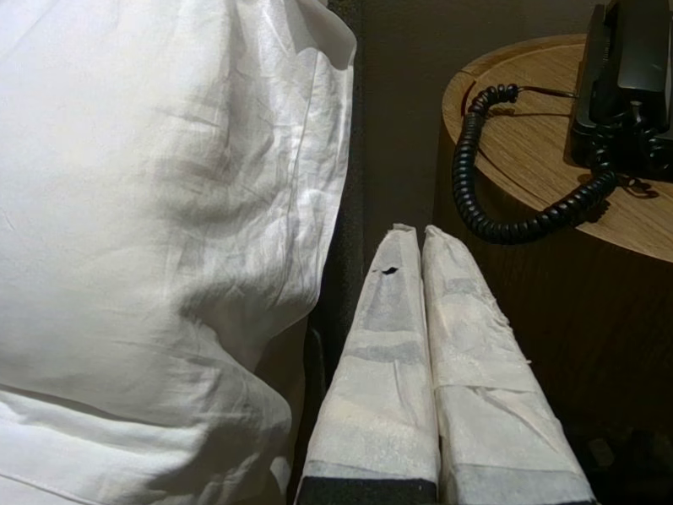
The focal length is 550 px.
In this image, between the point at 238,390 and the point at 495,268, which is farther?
the point at 495,268

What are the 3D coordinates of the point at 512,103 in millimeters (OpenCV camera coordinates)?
(154, -129, 473)

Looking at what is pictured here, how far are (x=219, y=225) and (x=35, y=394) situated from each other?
128 mm

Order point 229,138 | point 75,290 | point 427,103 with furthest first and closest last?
point 427,103 → point 229,138 → point 75,290

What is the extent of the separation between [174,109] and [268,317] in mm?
138

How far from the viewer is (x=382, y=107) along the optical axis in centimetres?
78.0

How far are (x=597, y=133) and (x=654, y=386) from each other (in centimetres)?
18.5

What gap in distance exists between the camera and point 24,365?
266mm

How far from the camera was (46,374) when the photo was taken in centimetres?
26.6

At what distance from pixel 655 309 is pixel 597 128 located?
0.13 meters

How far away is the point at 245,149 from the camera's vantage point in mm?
371

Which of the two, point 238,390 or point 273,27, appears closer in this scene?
point 238,390

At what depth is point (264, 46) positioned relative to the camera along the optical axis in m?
0.40

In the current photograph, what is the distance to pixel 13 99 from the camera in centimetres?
31.8

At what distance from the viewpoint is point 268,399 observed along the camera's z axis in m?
0.34

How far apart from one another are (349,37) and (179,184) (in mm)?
182

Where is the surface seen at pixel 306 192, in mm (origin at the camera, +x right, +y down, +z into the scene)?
(-20, -42, 393)

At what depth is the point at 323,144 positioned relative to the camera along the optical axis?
0.40m

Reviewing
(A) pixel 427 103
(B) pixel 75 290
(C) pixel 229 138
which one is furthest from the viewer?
(A) pixel 427 103

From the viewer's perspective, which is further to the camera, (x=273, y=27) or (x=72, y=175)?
(x=273, y=27)

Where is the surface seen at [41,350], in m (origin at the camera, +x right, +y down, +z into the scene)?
(-0.137, 0.046, 0.264)

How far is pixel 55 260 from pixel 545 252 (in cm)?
29.4

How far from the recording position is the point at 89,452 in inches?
10.15
